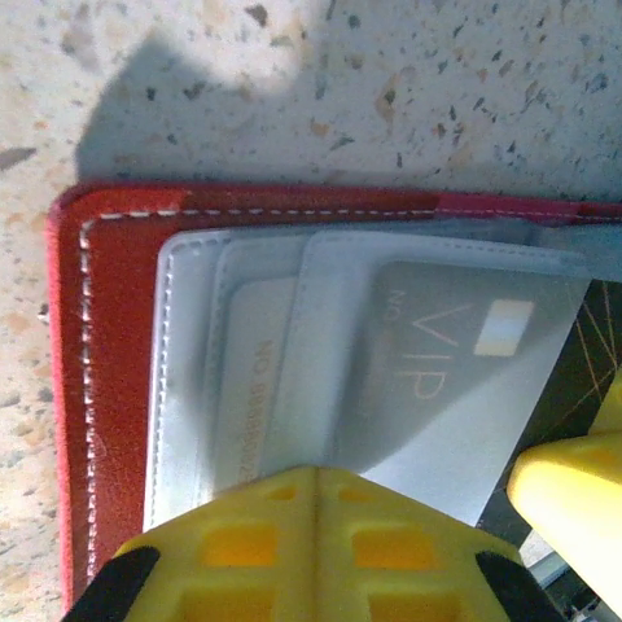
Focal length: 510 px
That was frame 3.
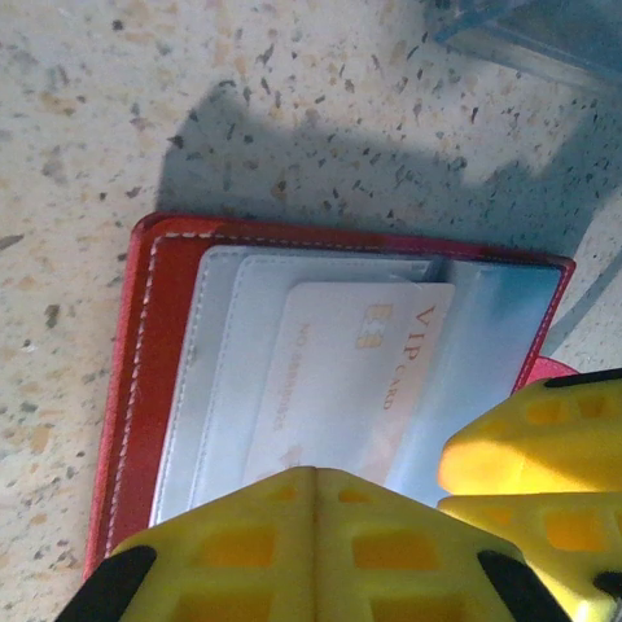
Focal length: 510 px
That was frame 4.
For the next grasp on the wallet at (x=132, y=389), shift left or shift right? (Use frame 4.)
left
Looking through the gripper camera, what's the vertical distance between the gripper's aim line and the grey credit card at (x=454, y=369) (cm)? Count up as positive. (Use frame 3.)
2.2
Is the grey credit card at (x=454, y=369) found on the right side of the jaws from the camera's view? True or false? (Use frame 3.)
True
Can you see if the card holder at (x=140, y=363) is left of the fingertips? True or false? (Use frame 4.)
True
